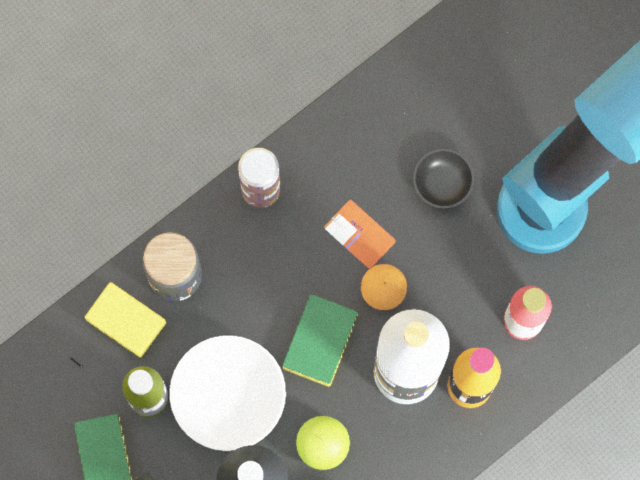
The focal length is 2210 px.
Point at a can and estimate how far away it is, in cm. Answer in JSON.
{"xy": [259, 177], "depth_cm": 291.2}
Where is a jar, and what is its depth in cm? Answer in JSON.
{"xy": [172, 266], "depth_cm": 290.2}
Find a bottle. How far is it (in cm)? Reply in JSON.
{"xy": [410, 356], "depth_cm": 272.4}
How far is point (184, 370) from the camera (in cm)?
296.2
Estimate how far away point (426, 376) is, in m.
2.759
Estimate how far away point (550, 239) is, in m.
2.998
